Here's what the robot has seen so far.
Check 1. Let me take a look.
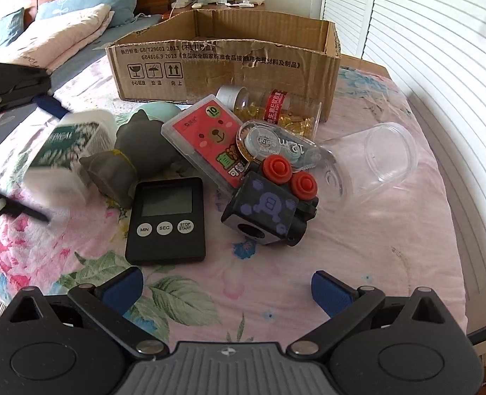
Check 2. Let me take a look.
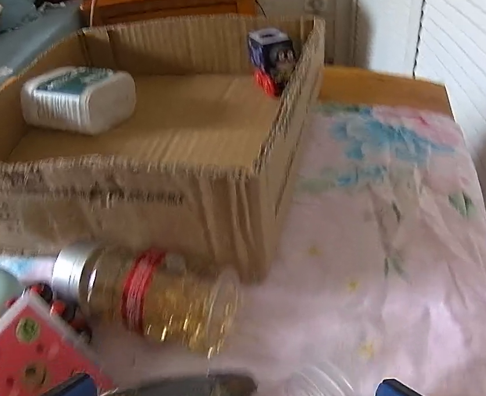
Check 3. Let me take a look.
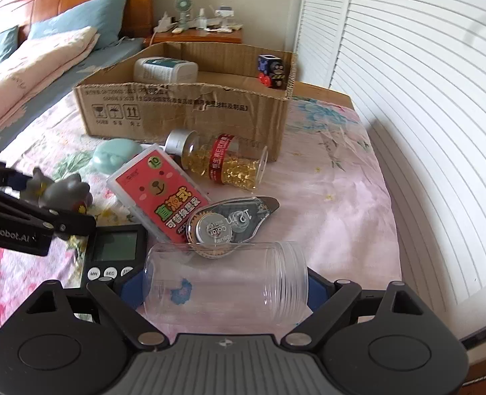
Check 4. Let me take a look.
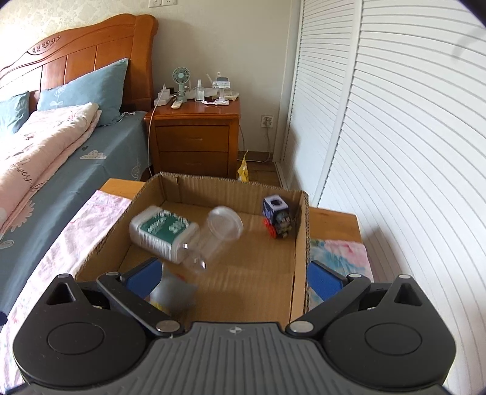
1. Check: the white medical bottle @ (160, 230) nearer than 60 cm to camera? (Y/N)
Y
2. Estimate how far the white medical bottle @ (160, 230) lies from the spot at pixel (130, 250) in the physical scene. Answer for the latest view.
7.2 cm
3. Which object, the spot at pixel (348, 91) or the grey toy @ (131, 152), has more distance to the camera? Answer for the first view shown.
The spot at pixel (348, 91)
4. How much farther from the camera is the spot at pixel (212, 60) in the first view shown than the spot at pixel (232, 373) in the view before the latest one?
19.1 cm
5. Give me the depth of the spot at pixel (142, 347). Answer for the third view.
4.8 cm
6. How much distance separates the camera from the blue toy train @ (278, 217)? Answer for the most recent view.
32.5 cm
